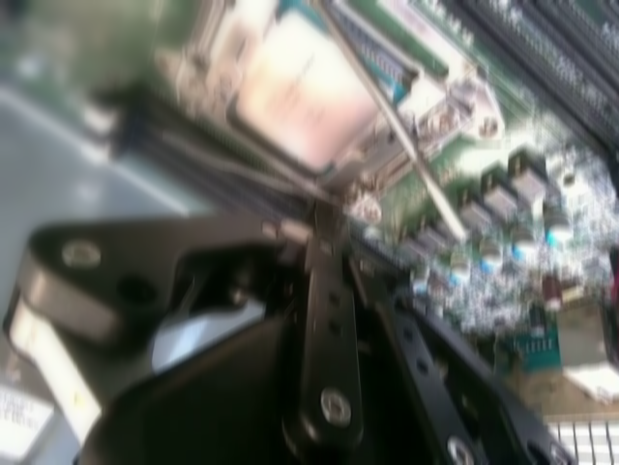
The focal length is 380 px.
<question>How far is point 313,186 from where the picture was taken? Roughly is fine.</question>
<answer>The distance from the camera to point 313,186 is 6 in.</answer>
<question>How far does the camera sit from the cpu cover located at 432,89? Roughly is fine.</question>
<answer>By my estimate, the cpu cover located at 432,89 is 4 in from the camera.</answer>
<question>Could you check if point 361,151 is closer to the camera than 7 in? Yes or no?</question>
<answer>yes</answer>
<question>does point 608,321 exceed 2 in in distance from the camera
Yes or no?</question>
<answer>yes</answer>
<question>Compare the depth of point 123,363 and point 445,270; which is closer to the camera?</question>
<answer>Of point 123,363 and point 445,270, the lower depth value goes to point 123,363.</answer>
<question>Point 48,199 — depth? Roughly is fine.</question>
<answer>Relative to the camera, point 48,199 sits at a depth of 6 in.</answer>
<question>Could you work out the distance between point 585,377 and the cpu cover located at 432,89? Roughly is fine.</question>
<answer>The segment joining point 585,377 and the cpu cover located at 432,89 has a length of 5 in.</answer>
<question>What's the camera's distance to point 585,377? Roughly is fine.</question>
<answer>The image puts point 585,377 at a depth of 6 in.</answer>
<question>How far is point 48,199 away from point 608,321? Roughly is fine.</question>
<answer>A string stretched from point 48,199 to point 608,321 would measure 9 in.</answer>
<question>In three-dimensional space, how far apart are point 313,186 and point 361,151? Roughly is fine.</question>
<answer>The distance separating point 313,186 and point 361,151 is roughly 1 in.</answer>
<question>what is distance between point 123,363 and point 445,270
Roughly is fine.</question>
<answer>Straight-line distance, point 123,363 to point 445,270: 5 in.</answer>
